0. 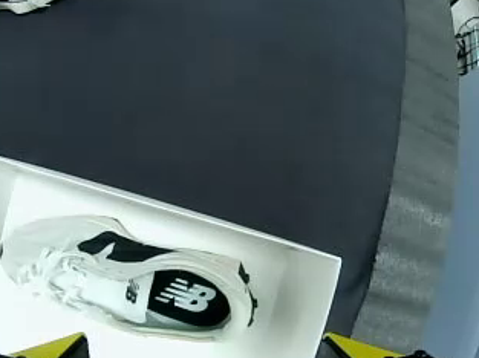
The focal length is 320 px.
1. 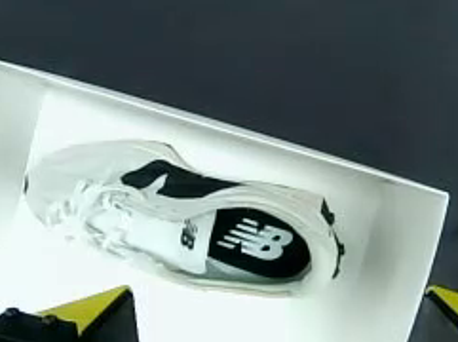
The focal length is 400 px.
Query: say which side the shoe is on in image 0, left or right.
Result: left
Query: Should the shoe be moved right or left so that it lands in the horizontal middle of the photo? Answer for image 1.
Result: right
